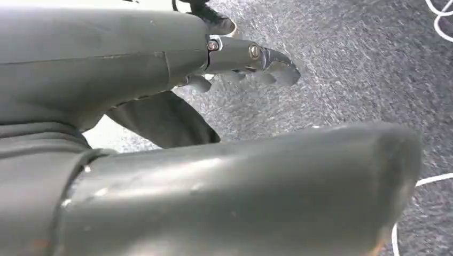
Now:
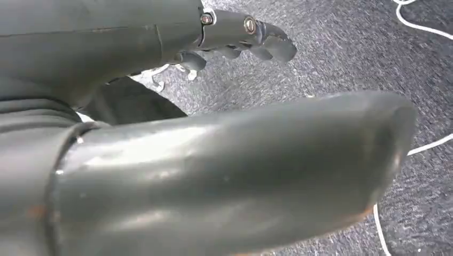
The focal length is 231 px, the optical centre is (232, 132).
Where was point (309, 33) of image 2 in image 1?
[335, 40]
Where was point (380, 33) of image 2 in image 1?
[413, 45]
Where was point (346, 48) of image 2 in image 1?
[374, 59]
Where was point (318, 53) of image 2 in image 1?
[343, 62]
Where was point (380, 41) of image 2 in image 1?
[413, 54]
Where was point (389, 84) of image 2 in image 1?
[420, 101]
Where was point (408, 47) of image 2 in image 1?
[445, 62]
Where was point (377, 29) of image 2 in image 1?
[411, 41]
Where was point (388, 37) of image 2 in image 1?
[423, 50]
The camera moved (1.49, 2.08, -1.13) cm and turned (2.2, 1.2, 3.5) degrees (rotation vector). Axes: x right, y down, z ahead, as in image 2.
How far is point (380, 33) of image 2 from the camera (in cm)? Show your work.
In image 1: (413, 45)
Lens distortion: small
Without the rotation = (413, 45) rotated by (-2.2, -1.2, -3.5) degrees = (398, 46)
Disparity in x = 398 - 380 = 18 px
Pixels from centre = 398 - 232 = 166 px
Depth = (focal length * move right - pixels from centre * move ahead) / disparity = (231 * 1.49 - 166 * (-1.13)) / 18 = (344.19 - (-187.58)) / 18 = 531.77 / 18 = 29.5 cm
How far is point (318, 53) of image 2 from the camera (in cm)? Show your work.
In image 1: (343, 62)
Lens distortion: small
Without the rotation = (343, 62) rotated by (-2.2, -1.2, -3.5) degrees = (332, 66)
Disparity in x = 332 - 318 = 14 px
Pixels from centre = 332 - 232 = 100 px
Depth = (focal length * move right - pixels from centre * move ahead) / disparity = (231 * 1.49 - 100 * (-1.13)) / 14 = (344.19 - (-113)) / 14 = 457.19 / 14 = 32.7 cm
